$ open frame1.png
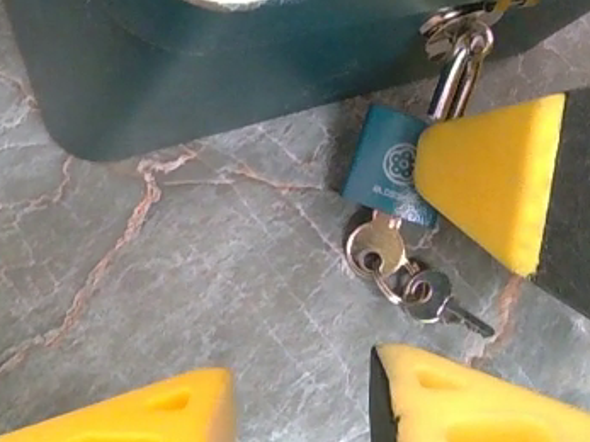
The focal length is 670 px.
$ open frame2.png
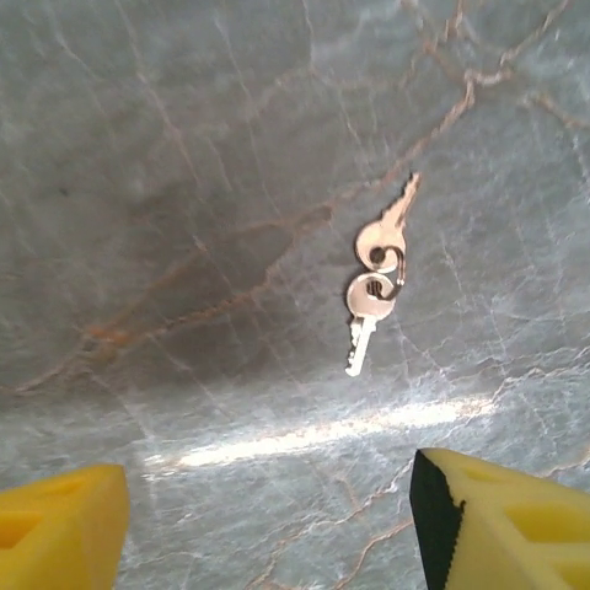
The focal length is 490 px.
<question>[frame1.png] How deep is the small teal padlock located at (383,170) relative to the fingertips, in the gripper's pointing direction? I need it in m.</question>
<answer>About 0.072 m along the axis.</answer>
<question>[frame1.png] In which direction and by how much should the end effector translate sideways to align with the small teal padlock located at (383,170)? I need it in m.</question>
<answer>0.019 m to the right to line up with the small teal padlock located at (383,170).</answer>
